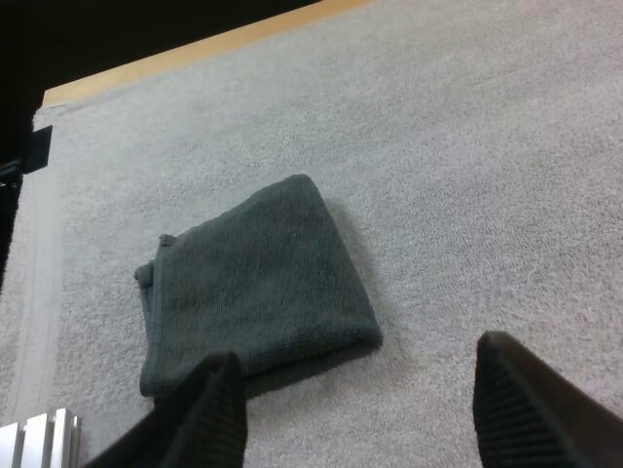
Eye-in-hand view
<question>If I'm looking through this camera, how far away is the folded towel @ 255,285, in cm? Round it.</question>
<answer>43 centimetres</answer>
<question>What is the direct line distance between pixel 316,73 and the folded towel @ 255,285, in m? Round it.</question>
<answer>0.31 metres</answer>
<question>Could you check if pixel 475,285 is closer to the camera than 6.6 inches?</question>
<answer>no</answer>
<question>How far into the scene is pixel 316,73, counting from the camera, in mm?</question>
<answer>645 millimetres</answer>
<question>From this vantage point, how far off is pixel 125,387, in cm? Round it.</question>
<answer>43 centimetres</answer>
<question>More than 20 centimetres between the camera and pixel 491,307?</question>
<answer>yes</answer>
